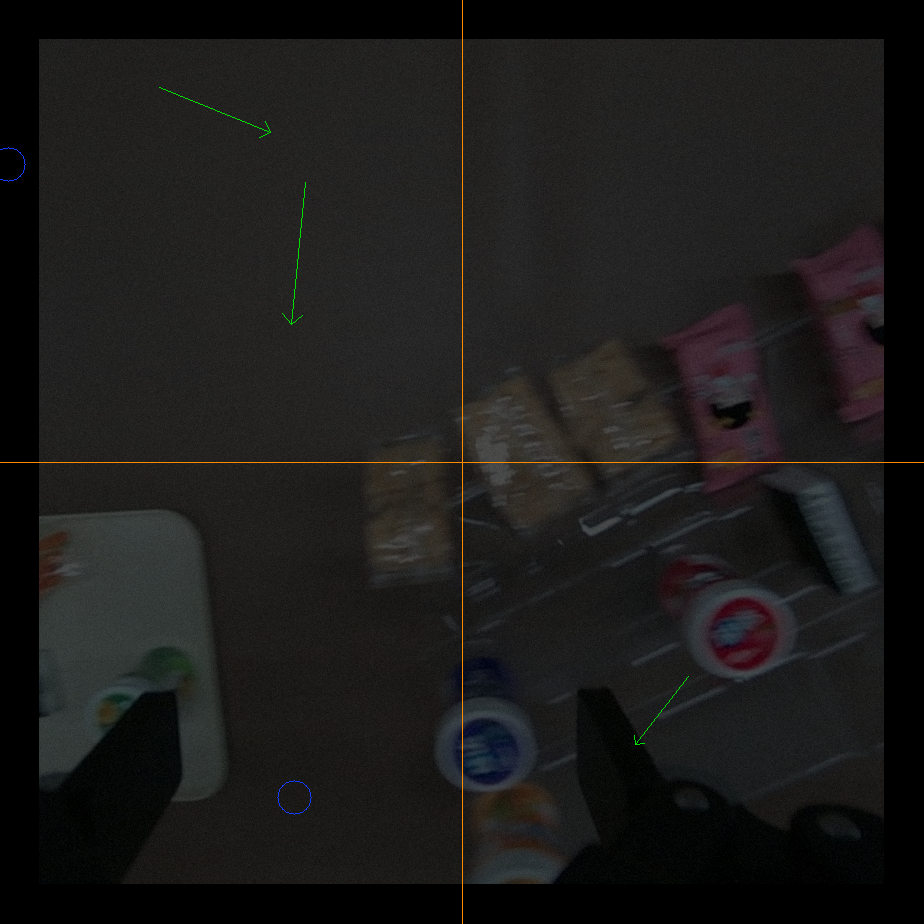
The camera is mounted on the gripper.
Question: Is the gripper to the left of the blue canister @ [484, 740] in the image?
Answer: Yes

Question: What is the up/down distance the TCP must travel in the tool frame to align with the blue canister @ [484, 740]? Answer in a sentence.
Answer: It's 145 millimetres down.

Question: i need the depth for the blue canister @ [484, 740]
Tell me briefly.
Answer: Maybe 406 millimetres.

